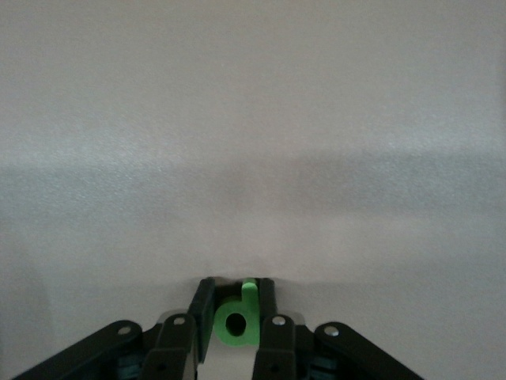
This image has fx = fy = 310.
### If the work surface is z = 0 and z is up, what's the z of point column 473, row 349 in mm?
0

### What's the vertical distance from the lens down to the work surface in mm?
154

